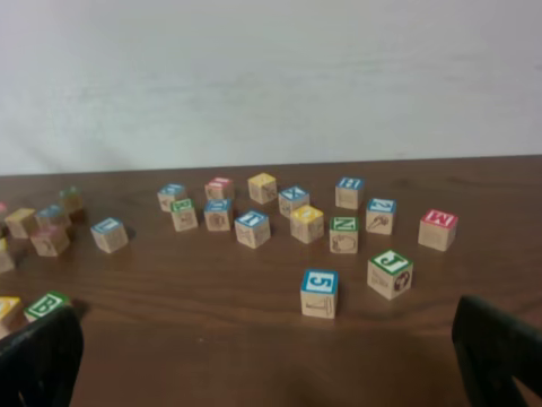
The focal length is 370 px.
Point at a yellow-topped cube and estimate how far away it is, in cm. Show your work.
Position in the image: (306, 216)
Opposite edges: (307, 205), (307, 242)
Size in the image = 242 - 205 = 37 px
True size ≈ 4.4 cm
Distance = focal length × true size / size in the image = 370 × 4.4 / 37 = 44.0 cm
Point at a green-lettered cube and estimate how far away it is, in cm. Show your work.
Position in the image: (390, 278)
Opposite edges: (369, 260), (409, 286)
Size in the image = √((409 - 369)² + (286 - 260)²) = 48 px
True size ≈ 4.5 cm
Distance = focal length × true size / size in the image = 370 × 4.5 / 48 = 34.7 cm
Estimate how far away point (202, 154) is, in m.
0.64
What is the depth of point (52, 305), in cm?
34.3
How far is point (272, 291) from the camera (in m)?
0.37
